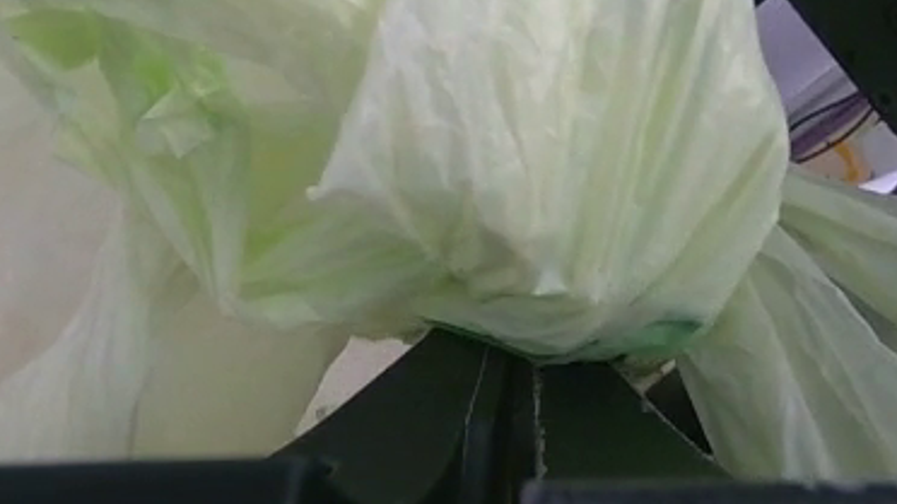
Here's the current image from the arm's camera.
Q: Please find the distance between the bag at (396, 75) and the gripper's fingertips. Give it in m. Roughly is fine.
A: about 0.07m
